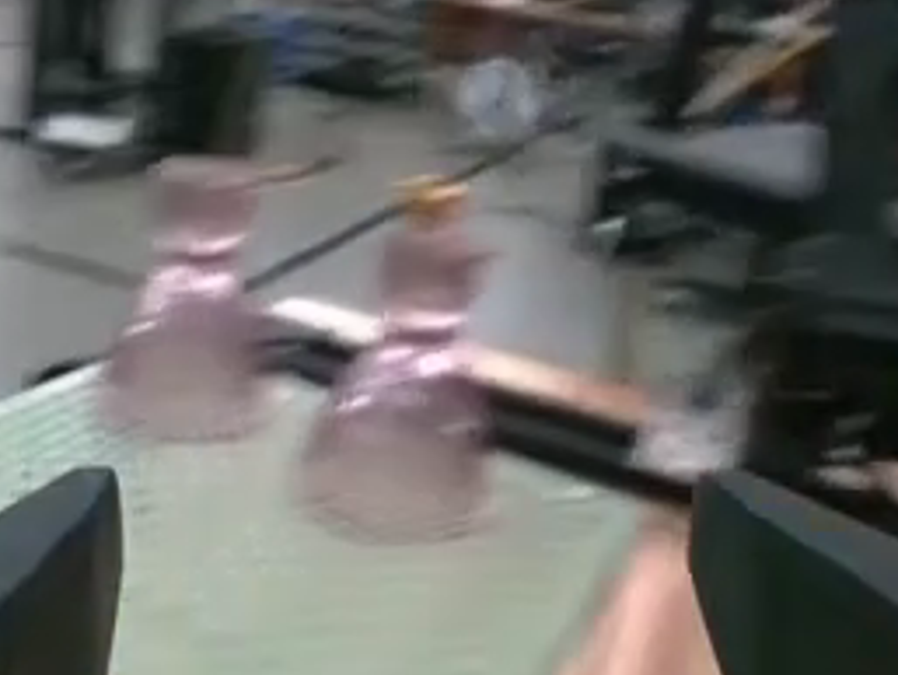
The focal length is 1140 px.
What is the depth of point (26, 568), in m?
0.081
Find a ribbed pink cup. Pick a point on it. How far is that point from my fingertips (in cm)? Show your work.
Where the fingertips would meet: pixel (415, 517), depth: about 11.0 cm
Ribbed pink cup: pixel (179, 393), depth: about 41.0 cm
Forward = object depth - fingertip depth = 41.0 - 11.0 = 30.0 cm
Right of the fingertips: about -5.7 cm
Down from the fingertips: about 0.8 cm
Straight-line distance = sqrt(forward^2 + right^2 + down^2) = sqrt(30.0^2 + (-5.7)^2 + 0.8^2) = 30.5 cm
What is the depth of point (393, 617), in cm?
32.0
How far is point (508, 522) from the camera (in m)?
0.378
